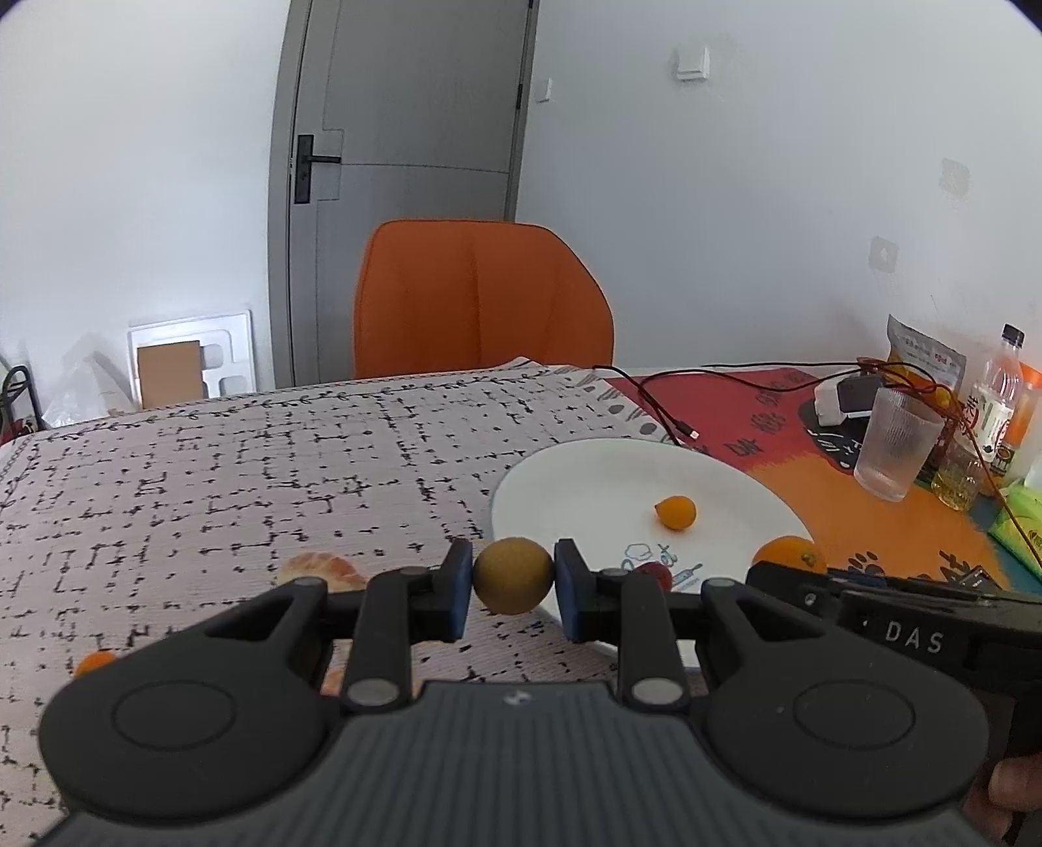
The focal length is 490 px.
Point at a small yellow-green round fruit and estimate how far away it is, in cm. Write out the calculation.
Pixel: (515, 569)
Edge pixels: (513, 537), (513, 614)
Size in the image = 614 - 537 = 77 px
True size ≈ 2.2 cm
Depth = focal length × true size / size in the image = 490 × 2.2 / 77 = 14.0 cm
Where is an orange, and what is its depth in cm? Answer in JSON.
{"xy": [678, 513], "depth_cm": 31.0}
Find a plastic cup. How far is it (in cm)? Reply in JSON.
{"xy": [902, 433], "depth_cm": 36.9}
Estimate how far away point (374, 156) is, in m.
1.374
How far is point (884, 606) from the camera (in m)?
0.108
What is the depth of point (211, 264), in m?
1.298
